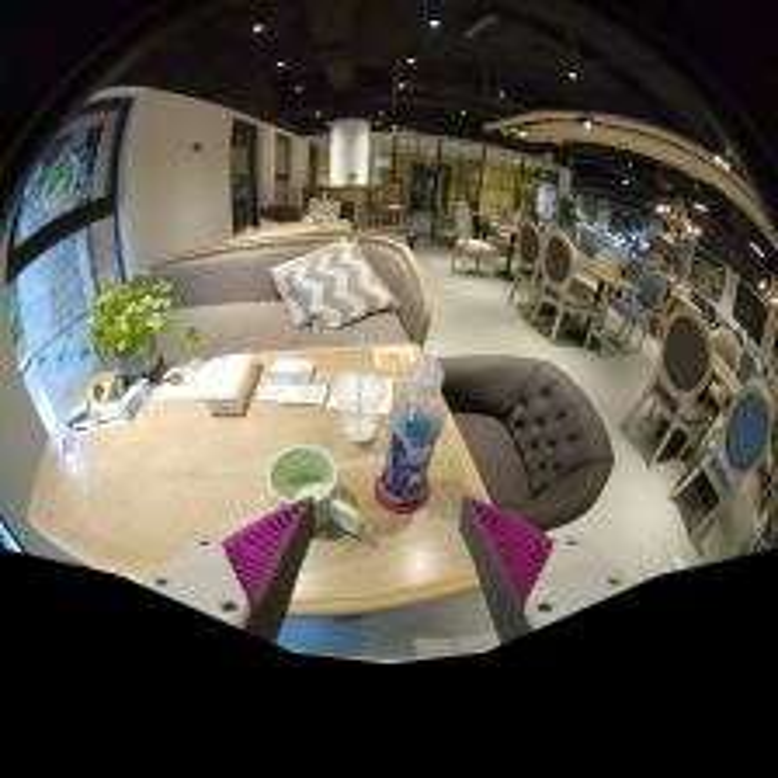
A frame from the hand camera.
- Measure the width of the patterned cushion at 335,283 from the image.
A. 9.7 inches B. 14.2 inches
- B.
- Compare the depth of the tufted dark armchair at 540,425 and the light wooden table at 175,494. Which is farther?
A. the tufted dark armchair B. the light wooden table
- A.
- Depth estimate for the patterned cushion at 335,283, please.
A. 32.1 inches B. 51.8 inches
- B.
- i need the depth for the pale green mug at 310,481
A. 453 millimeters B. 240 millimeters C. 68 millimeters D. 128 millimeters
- A.
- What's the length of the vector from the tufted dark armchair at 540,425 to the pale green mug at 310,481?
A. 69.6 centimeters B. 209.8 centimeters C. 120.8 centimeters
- A.
